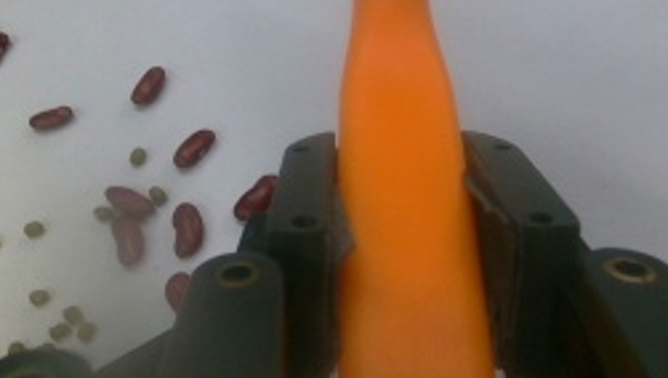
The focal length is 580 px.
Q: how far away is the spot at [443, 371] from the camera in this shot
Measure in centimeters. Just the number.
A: 7.6
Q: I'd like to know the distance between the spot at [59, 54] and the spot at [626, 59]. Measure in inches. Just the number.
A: 7.8
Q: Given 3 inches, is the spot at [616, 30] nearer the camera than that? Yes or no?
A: no
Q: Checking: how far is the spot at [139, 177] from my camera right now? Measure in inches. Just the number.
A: 7.1
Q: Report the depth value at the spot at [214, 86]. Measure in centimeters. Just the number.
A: 19.5
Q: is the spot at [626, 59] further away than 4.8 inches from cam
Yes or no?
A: yes
